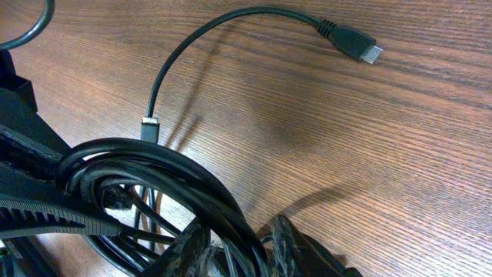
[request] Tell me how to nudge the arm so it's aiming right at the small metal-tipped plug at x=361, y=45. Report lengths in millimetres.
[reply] right by 75 mm and up by 59 mm
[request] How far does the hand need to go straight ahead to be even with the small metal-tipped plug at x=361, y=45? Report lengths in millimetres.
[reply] approx. 98 mm
